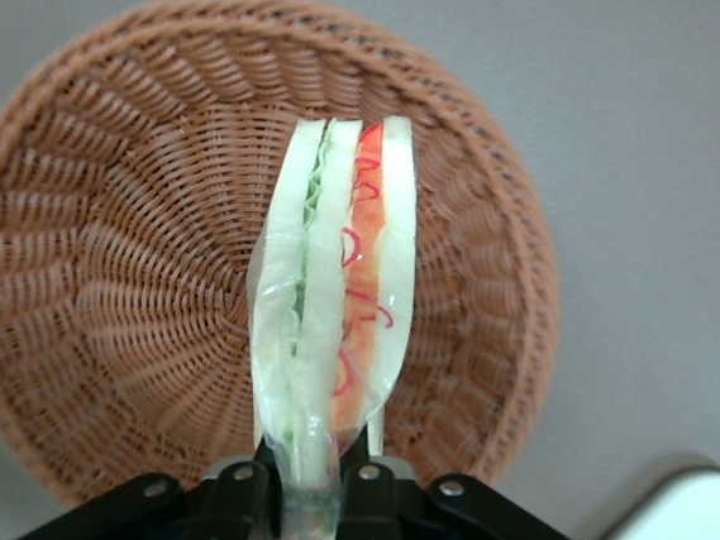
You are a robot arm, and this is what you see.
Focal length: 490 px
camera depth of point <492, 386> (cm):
25
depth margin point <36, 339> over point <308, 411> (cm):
14
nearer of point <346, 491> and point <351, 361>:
point <346, 491>
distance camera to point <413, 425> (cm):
28
